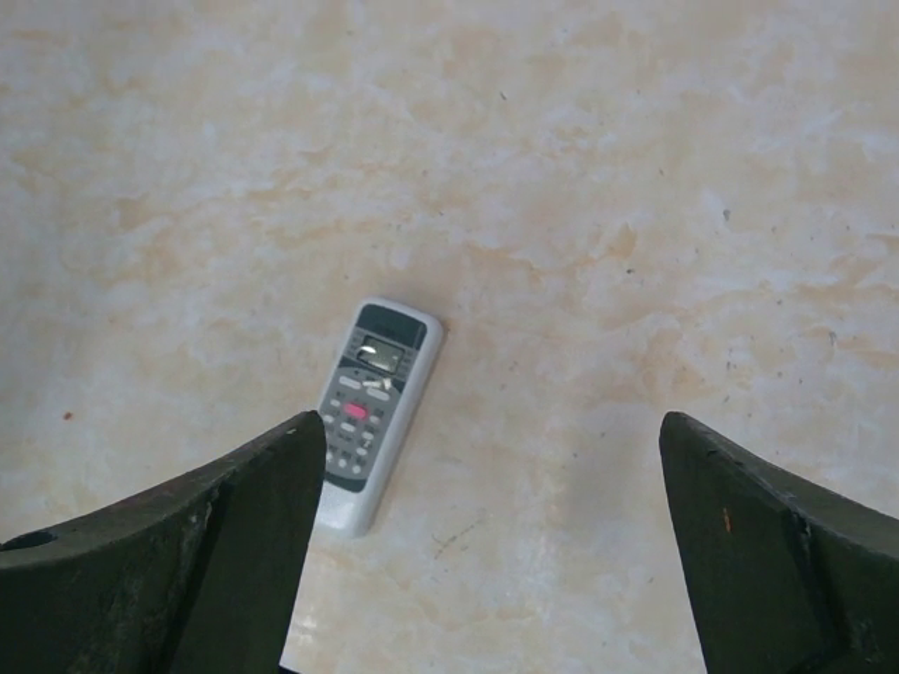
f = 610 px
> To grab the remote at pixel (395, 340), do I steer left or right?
left
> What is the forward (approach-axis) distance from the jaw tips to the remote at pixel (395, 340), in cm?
about 14.2 cm
